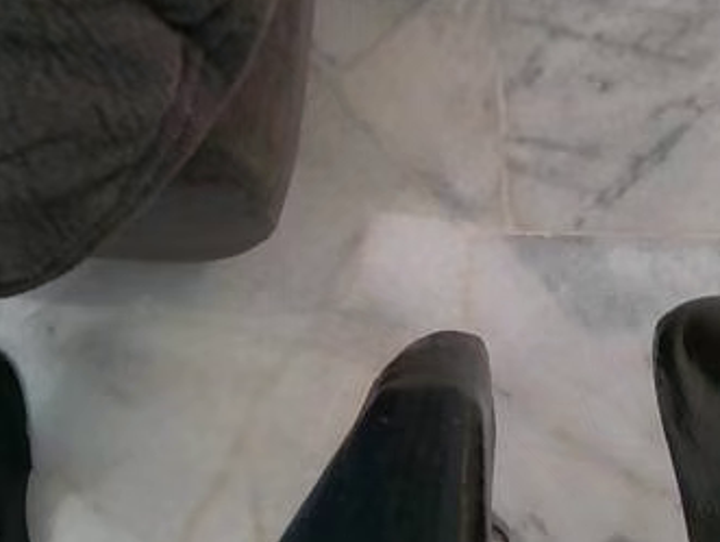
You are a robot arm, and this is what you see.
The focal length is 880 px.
What is the depth value of the spot at pixel (320,207)?
A. 229.0 centimeters B. 124.1 centimeters C. 67.3 centimeters

C.

Tell me by how much the spot at pixel (605,136) is farther from the camera than the spot at pixel (16,105).
A. 28.7 centimeters B. 51.8 centimeters

B.

Guess how far the spot at pixel (647,42) is from the lens.
A. 67.9 centimeters B. 143.7 centimeters

A.

Check whether the distance from the camera to the spot at pixel (668,262) is below 100 centimeters.
A. Yes B. No

A.

For the log: distance between the spot at pixel (605,136) and the spot at pixel (647,48)?
A. 7.7 centimeters B. 1.5 centimeters C. 2.5 centimeters D. 4.4 centimeters

A.

I'm checking: the spot at pixel (647,48) further than 30 centimeters from the camera?
A. No B. Yes

B.

